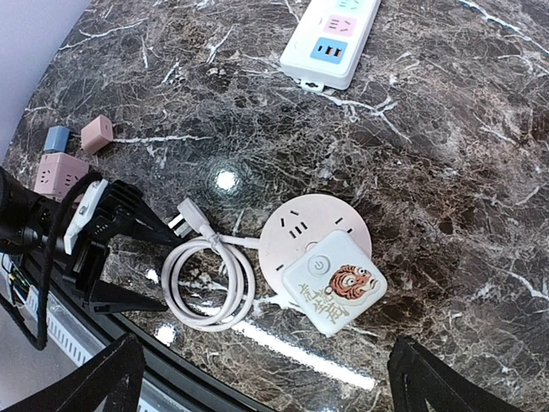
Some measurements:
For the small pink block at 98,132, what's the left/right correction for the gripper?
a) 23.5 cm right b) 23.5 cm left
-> b) 23.5 cm left
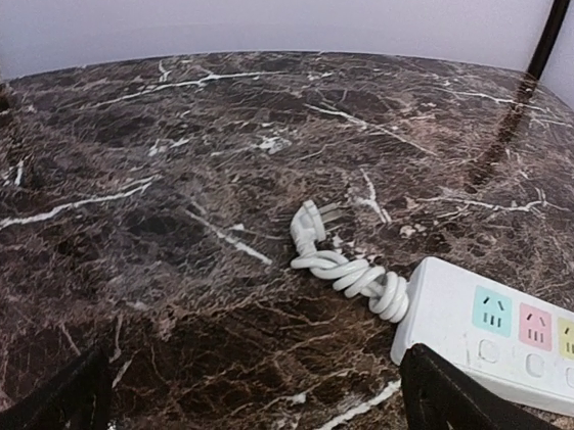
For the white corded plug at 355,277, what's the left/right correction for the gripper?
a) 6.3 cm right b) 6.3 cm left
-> a) 6.3 cm right
